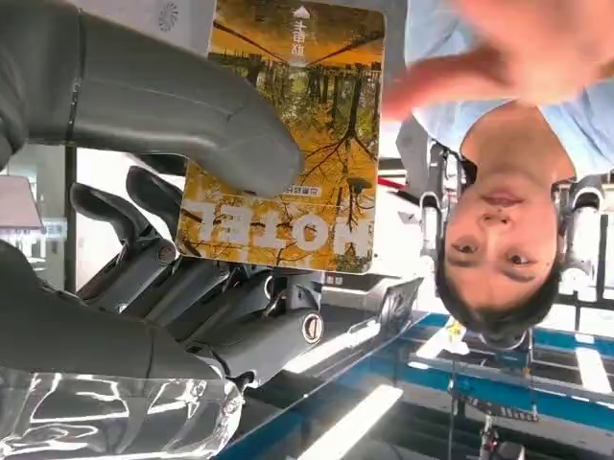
point <192, 19> depth estimate	1.20 m
Distance (the card at <336, 115>, point <342, 236>)	0.04 m
camera proximity the card at <336, 115> vs point <593, 187>	The card at <336, 115>
less depth (point <49, 220> vs point <342, 236>)	Point <342, 236>
point <57, 260> depth	3.09 m
